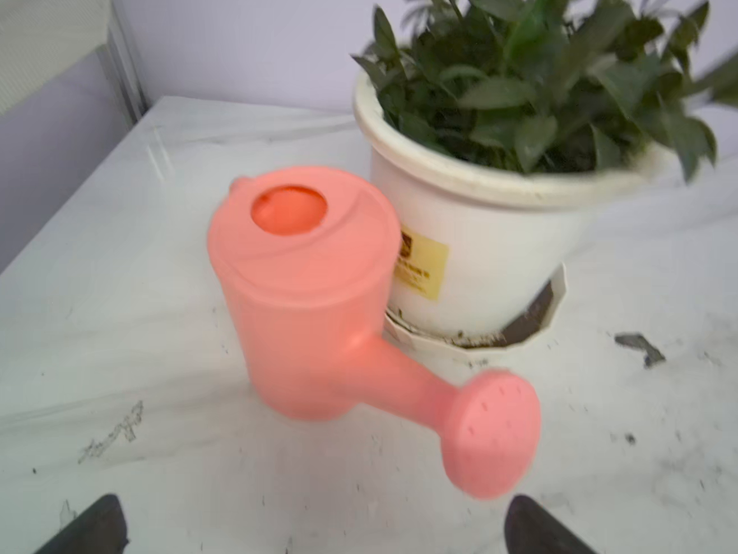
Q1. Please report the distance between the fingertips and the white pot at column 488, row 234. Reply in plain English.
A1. The gap from the gripper tips to the white pot at column 488, row 234 is around 15.6 centimeters.

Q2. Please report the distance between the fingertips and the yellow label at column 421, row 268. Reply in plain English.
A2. The gap from the gripper tips to the yellow label at column 421, row 268 is around 17.0 centimeters.

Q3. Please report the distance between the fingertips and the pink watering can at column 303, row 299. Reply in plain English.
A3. The gap from the gripper tips to the pink watering can at column 303, row 299 is around 8.3 centimeters.

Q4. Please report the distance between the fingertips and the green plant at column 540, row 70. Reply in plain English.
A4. The gap from the gripper tips to the green plant at column 540, row 70 is around 16.4 centimeters.

